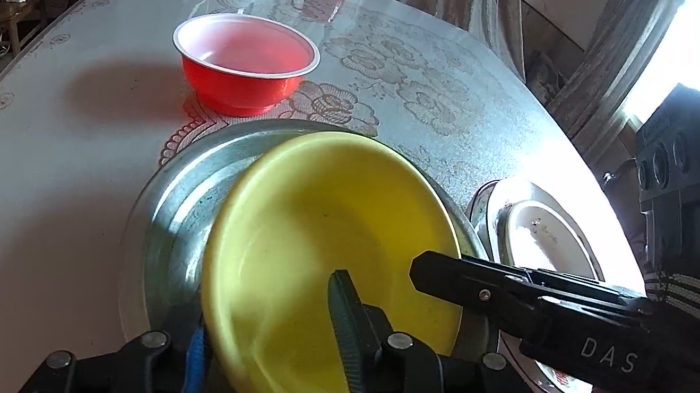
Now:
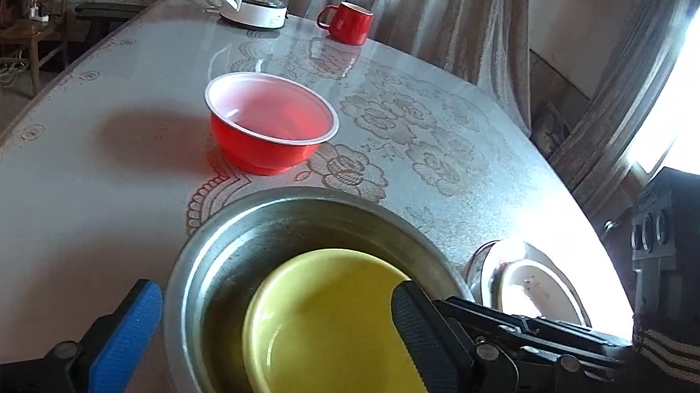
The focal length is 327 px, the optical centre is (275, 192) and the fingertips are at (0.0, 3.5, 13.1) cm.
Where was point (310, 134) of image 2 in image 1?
[289, 68]
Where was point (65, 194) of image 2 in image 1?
[35, 157]
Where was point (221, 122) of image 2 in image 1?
[192, 62]
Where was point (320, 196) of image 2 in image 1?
[300, 128]
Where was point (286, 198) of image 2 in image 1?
[260, 131]
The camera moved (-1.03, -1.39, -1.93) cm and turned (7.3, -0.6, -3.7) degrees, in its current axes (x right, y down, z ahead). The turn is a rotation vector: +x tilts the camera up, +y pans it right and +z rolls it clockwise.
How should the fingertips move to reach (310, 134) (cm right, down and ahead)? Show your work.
Match in image 1: (289, 68)
Lens distortion: too large to triangulate
Depth ≈ 30.0 cm
Right of the camera = (x - centre x) * depth / focal length = (310 - 275) * 30.0 / 327 = 3.2 cm
Down from the camera = (y - centre y) * depth / focal length = (134 - 192) * 30.0 / 327 = -5.3 cm
Offset = (right, down, depth) - fingertips = (3.2, -5.3, 30.0) - (0.0, 3.5, 13.1) = (3.2, -8.8, 16.9) cm
Is that point where the fingertips would close? no
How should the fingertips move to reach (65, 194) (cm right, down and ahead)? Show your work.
Match in image 1: (35, 157)
Lens distortion: too large to triangulate
Depth ≈ 21.1 cm
Right of the camera ≈ -16.0 cm
Down from the camera ≈ 0.2 cm
Offset = (right, down, depth) - fingertips = (-16.0, 0.2, 21.1) - (0.0, 3.5, 13.1) = (-16.0, -3.3, 8.0) cm
Is that point where the fingertips would close? no
